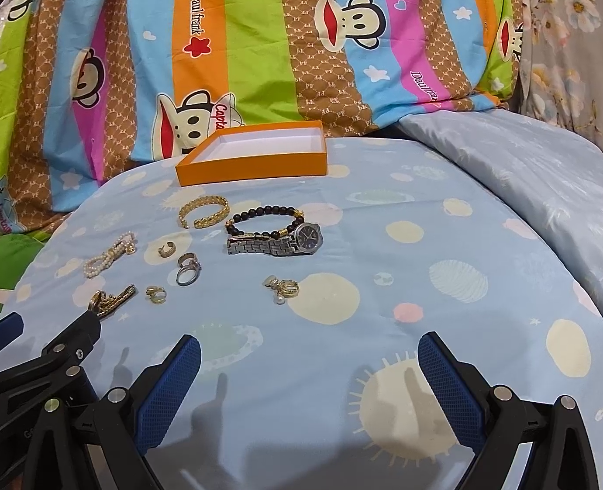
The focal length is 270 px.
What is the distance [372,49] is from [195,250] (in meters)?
0.666

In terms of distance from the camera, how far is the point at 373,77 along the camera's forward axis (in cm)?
55.3

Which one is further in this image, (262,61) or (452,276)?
(262,61)

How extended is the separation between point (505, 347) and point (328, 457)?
0.425ft

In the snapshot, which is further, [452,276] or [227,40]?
[227,40]

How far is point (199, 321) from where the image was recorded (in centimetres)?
17.1

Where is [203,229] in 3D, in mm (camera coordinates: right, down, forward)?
(-99, -16, 261)

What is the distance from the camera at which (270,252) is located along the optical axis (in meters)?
0.222

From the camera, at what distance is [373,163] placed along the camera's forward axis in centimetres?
37.2

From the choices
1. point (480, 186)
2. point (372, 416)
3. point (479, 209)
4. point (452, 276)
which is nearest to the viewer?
point (372, 416)

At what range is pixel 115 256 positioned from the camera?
0.776 feet

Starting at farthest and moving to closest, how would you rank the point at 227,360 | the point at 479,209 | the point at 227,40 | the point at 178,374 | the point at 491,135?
the point at 227,40
the point at 491,135
the point at 479,209
the point at 227,360
the point at 178,374

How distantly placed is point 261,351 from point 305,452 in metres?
0.066

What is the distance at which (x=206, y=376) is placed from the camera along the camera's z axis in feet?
0.452

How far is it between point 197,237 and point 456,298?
0.230 meters

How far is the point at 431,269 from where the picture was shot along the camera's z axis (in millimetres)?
193

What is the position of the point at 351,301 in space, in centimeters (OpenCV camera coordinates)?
(3.3, 3.8, 17.6)

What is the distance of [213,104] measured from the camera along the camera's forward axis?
532 mm

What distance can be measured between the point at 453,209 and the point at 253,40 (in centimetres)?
59.3

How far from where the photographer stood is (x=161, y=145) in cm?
52.3

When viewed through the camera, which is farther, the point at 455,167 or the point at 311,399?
the point at 455,167

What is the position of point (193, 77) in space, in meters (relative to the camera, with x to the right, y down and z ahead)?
(-0.248, -0.386, 0.499)

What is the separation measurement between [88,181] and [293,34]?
635mm
